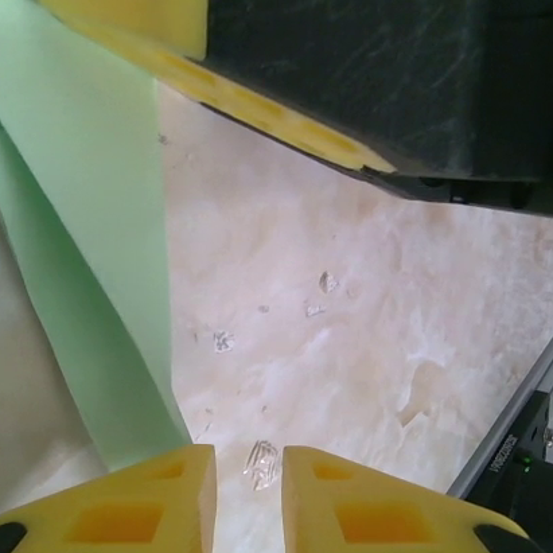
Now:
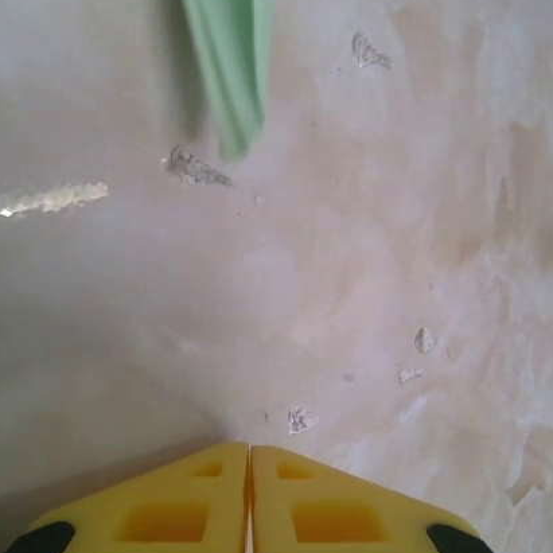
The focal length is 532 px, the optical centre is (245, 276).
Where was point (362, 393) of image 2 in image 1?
[275, 323]
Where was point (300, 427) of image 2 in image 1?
[223, 347]
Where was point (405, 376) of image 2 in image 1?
[311, 311]
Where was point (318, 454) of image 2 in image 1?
[238, 370]
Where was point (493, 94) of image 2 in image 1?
hidden
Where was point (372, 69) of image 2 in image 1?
hidden
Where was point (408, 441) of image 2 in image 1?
[313, 366]
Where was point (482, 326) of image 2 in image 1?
[377, 273]
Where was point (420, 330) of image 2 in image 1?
[324, 273]
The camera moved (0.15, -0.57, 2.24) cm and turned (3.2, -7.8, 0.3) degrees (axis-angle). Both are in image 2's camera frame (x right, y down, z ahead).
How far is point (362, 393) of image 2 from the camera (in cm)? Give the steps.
Same point in image 1: (275, 323)
Lens distortion: small
With the camera's turn undone = (275, 323) rotated by (-3.2, 7.8, -0.3) degrees = (349, 354)
Shift in y = 354 - 393 = -39 px
Pixels from centre = 354 - 276 = 78 px
Depth = (focal length * move down - pixels from centre * move ahead) / shift = (532 * (-0.57) - 78 * 2.24) / (-39) = (-303.24 - 174.72) / (-39) = -477.96 / (-39) = 12.3 cm
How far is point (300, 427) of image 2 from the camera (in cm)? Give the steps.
Same point in image 1: (223, 347)
Lens distortion: small
With the camera's turn undone = (223, 347) rotated by (-3.2, 7.8, -0.3) degrees = (296, 378)
Shift in y = 378 - 427 = -49 px
Pixels from centre = 378 - 276 = 102 px
Depth = (focal length * move down - pixels from centre * move ahead) / shift = (532 * (-0.57) - 102 * 2.24) / (-49) = (-303.24 - 228.48) / (-49) = -531.72 / (-49) = 10.9 cm
